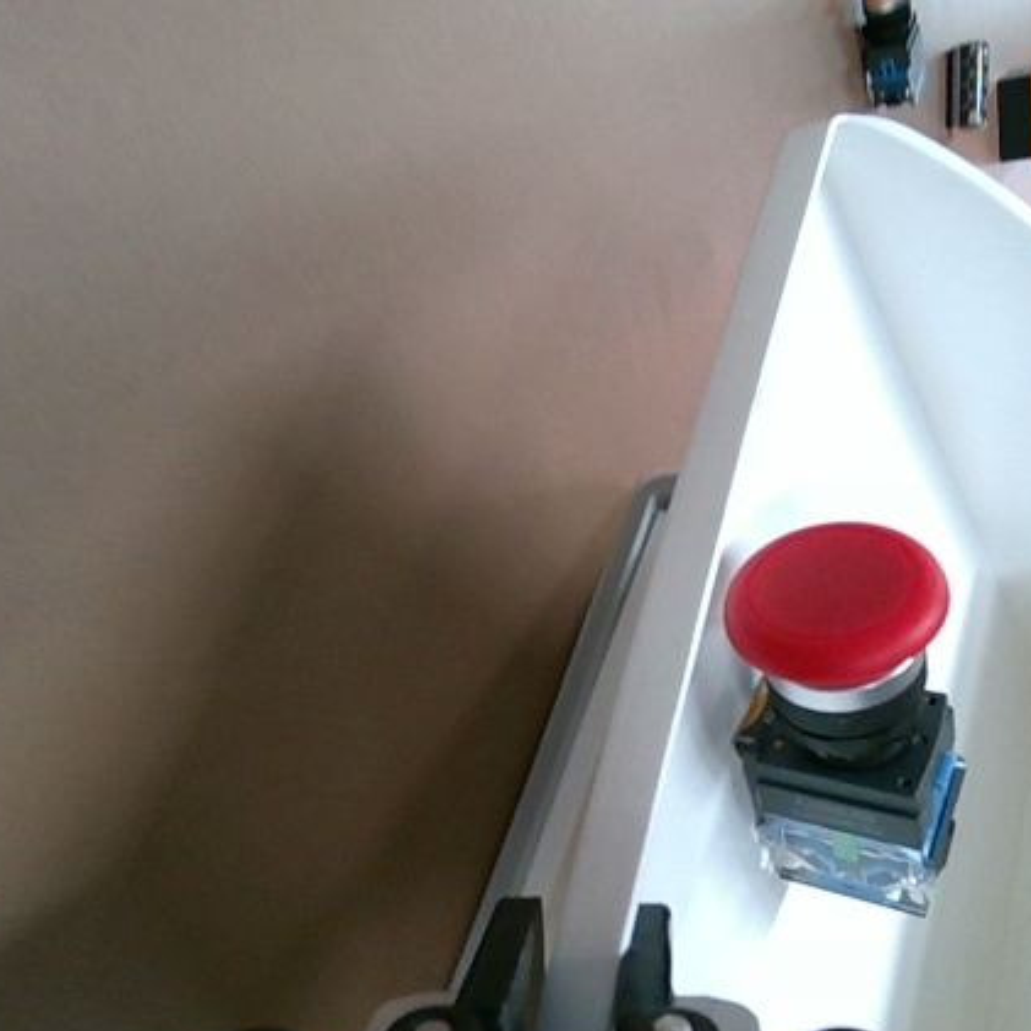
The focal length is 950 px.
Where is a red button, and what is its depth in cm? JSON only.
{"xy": [836, 601], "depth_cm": 16.7}
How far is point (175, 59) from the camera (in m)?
0.224
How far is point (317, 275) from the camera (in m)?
0.265
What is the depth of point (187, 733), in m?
0.243
